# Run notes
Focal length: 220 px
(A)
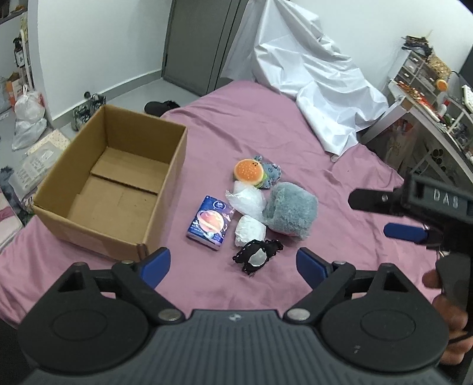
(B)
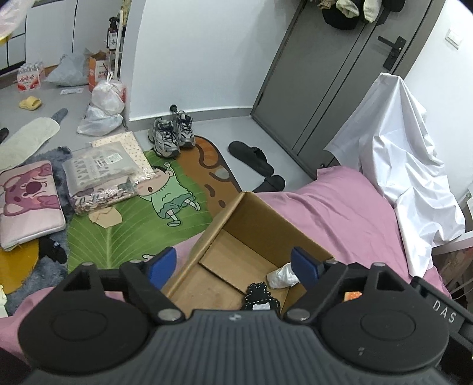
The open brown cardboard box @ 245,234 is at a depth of 0.303 metres.
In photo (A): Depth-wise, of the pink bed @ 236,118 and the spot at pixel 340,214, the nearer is the spot at pixel 340,214.
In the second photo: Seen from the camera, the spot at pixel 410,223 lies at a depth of 0.517 metres.
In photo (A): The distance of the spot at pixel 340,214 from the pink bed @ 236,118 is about 0.309 metres.
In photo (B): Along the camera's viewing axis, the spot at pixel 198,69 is 0.985 metres out.
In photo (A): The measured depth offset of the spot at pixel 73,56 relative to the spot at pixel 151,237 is 0.488 metres.
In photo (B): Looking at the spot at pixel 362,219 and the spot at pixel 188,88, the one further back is the spot at pixel 188,88.
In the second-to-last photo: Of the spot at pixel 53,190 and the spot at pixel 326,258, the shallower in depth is the spot at pixel 53,190.
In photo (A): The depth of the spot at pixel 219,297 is 0.262 metres.
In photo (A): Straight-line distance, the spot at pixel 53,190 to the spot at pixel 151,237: 0.144 metres.
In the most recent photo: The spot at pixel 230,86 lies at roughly 1.205 metres from the camera.
